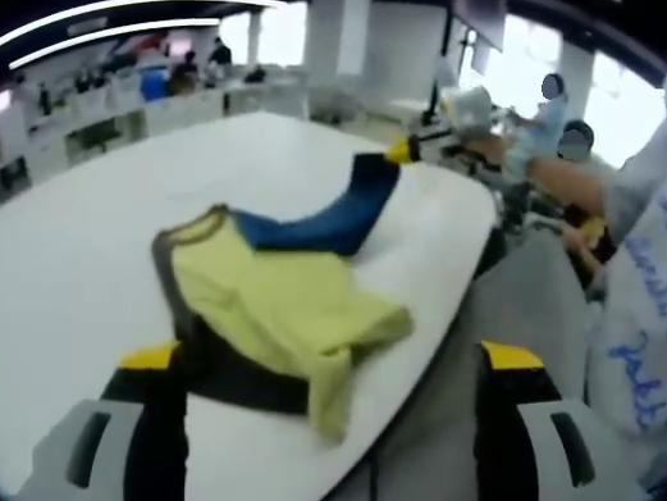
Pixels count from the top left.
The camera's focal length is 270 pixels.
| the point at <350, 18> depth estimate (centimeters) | 319 |
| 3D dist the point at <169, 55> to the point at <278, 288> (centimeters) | 549 |
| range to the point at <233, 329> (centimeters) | 30 |
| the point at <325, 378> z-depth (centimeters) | 23 |
